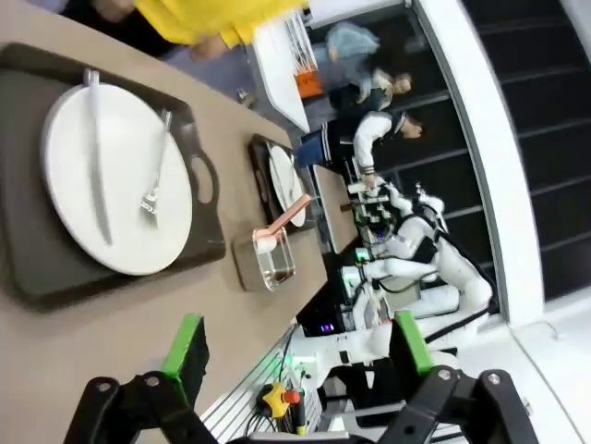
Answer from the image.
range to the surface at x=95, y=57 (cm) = 37.6
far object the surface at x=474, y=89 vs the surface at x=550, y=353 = surface at x=474, y=89
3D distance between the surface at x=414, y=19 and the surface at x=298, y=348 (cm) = 486.7
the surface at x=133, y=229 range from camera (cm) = 38.8
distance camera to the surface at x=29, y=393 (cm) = 20.5
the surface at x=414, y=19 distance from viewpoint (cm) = 405.8
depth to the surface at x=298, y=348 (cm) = 110.8
